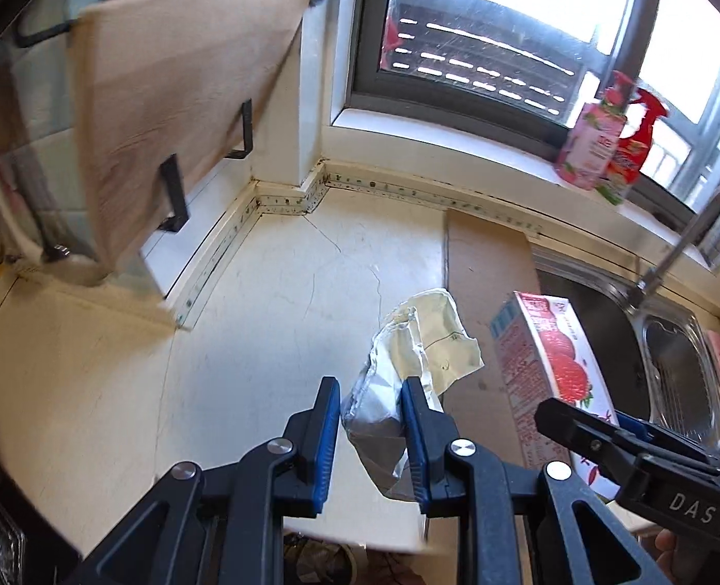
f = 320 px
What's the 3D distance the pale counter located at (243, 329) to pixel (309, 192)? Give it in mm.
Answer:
261
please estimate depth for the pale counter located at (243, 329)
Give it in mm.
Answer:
373
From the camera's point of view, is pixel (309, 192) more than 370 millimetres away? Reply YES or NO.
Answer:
YES
